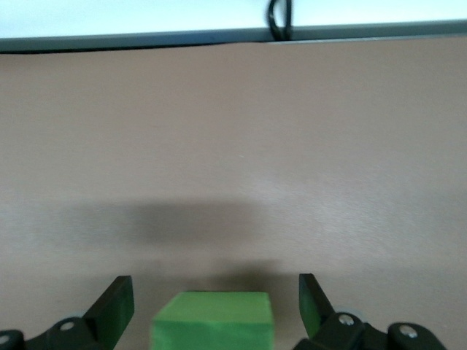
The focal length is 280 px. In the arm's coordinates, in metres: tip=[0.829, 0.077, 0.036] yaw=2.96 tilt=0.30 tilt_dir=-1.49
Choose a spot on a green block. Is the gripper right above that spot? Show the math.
Green block: at (198, 320)
Spot straight below the gripper: (224, 269)
Gap right in the picture ≈ -0.005 m
Gap up in the picture ≈ -0.014 m
Picture right, in the arm's axes = (cos(yaw), sin(yaw)) = (cos(2.96), sin(2.96)) = (-0.984, 0.181)
Picture up, in the arm's axes = (-sin(yaw), cos(yaw)) = (-0.181, -0.984)
Move = gap right × picture right + gap up × picture up = -0.005 × (-0.984, 0.181) + (-0.014) × (-0.181, -0.984) = (0.007, 0.013) m
New position = tip + move = (0.829, 0.077) + (0.007, 0.013) = (0.836, 0.090) m
Distance to move = √(0.007² + 0.013²) = 0.015 m
Lined up (within 0.02 m)? 0.015 < 0.02, so yes
